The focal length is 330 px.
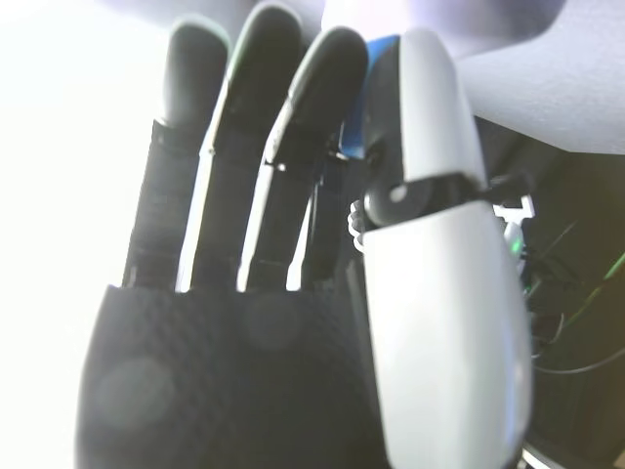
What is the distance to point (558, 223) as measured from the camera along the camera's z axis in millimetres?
821

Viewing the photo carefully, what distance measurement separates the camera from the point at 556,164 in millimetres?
755
